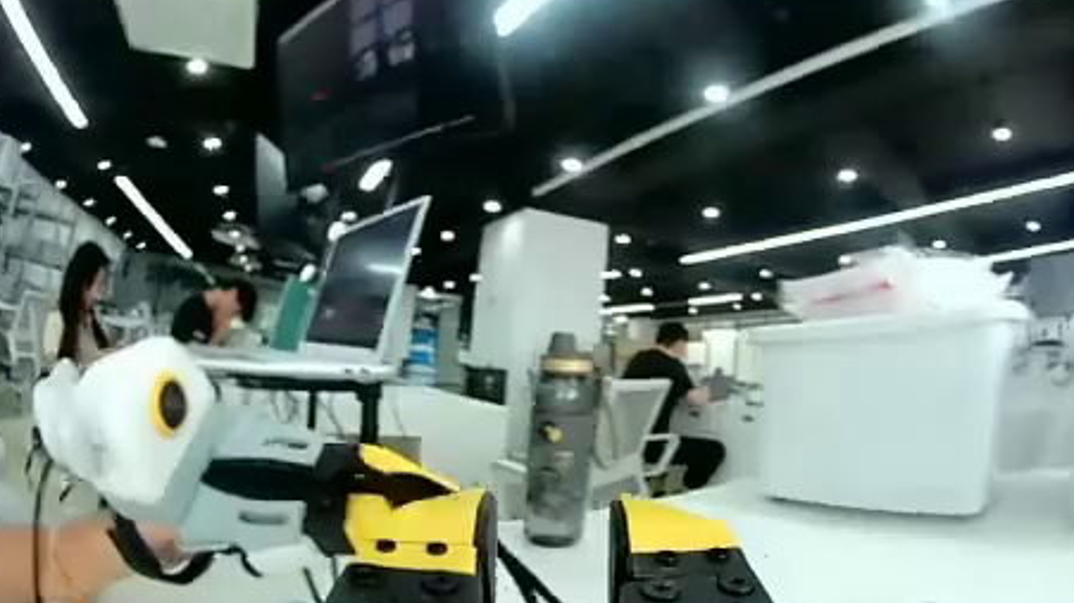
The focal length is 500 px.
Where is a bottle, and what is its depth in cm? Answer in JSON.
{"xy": [565, 394], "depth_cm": 54.7}
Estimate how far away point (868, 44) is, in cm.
227.5
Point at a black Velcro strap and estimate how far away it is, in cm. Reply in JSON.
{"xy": [194, 568], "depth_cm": 17.7}
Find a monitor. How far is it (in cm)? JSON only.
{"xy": [363, 282], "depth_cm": 75.8}
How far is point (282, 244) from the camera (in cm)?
153.0
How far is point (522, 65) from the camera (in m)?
3.428
